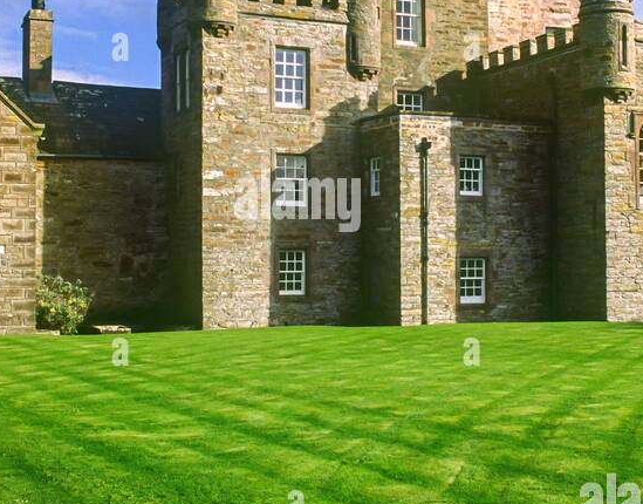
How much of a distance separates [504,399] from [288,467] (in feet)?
16.1

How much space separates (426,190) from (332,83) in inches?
207

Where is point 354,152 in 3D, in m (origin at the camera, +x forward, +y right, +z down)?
(34.70, 1.11, -3.35)

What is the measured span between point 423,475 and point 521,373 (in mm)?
7657

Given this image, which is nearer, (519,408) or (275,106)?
(519,408)

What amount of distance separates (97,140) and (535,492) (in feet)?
95.8

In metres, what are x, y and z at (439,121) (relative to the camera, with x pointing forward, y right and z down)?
(32.70, 3.75, -4.15)

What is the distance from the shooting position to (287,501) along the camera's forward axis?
928 centimetres

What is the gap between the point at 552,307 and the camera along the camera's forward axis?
34529 millimetres

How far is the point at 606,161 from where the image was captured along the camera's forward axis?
3241 centimetres

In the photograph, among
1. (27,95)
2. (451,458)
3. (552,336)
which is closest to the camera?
(451,458)

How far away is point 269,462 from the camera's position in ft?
35.4

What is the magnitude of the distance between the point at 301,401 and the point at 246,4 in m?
21.1

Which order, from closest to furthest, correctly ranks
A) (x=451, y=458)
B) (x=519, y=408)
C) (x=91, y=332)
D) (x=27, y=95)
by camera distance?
(x=451, y=458)
(x=519, y=408)
(x=91, y=332)
(x=27, y=95)

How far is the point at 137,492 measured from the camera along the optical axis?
970 cm

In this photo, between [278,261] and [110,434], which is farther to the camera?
[278,261]

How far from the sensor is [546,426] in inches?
491

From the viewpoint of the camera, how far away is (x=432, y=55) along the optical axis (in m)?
39.0

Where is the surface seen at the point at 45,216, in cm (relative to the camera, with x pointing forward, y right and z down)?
(3423, -927, -120)

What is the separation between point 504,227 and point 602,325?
18.3 feet

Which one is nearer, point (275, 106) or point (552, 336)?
point (552, 336)

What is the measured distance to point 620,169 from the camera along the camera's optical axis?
108 ft

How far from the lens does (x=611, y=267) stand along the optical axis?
32.6 metres
